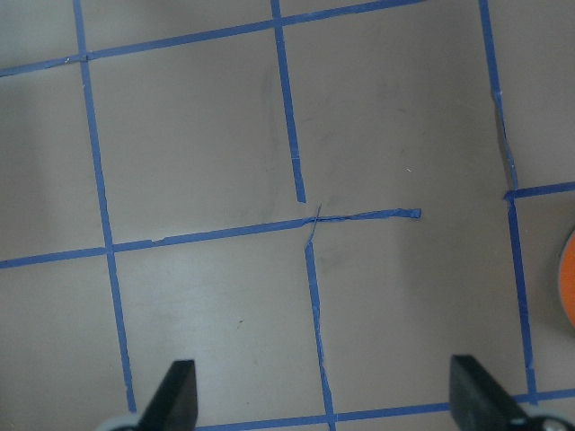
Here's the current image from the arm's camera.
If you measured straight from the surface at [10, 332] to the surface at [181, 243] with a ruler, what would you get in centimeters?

25.0

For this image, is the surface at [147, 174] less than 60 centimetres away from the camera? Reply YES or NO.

YES.

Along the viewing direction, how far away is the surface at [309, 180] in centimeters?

49.1

